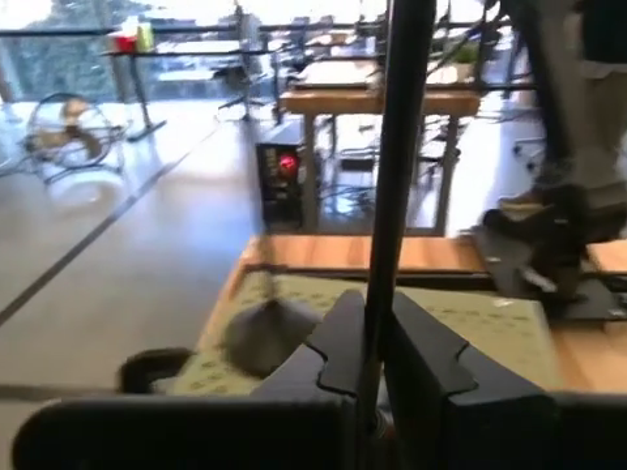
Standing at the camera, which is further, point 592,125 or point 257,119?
point 257,119

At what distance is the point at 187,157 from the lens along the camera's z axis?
364.3 cm

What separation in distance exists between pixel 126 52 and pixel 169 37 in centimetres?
45.3

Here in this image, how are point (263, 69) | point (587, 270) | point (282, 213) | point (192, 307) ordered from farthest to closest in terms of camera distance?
point (263, 69)
point (282, 213)
point (192, 307)
point (587, 270)

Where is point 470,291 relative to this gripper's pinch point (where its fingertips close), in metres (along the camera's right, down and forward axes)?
(0.185, 0.052, 0.419)

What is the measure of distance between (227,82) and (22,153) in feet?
6.30

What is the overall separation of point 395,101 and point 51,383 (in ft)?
6.09

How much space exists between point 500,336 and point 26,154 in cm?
427.0

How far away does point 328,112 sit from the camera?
1.66 metres

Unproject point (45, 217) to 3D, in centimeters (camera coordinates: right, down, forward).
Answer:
(-170.9, -11.2, 277.5)

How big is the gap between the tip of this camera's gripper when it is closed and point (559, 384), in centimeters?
18.5

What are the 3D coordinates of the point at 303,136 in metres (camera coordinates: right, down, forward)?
(-0.038, -0.404, 1.745)

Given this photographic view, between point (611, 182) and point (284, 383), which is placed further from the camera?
point (611, 182)

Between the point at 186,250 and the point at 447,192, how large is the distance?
1398 mm

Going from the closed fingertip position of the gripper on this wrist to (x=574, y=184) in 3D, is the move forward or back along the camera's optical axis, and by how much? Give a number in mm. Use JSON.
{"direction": "forward", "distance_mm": 298}

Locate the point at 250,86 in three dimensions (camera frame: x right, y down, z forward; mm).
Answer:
(-604, -1428, 4121)

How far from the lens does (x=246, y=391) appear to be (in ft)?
0.79

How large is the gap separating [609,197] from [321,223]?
1.86 m

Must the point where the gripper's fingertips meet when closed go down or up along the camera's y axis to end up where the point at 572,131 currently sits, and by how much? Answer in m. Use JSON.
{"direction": "up", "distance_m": 0.126}

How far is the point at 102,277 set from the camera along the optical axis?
2.13 metres

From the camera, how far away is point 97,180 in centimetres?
327.6

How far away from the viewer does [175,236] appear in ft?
8.05

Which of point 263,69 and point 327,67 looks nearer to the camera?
point 327,67

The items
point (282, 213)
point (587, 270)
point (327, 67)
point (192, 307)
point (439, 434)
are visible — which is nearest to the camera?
point (439, 434)

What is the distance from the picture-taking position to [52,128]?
10.958 ft

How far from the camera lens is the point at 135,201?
9.604 ft

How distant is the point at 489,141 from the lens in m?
3.67
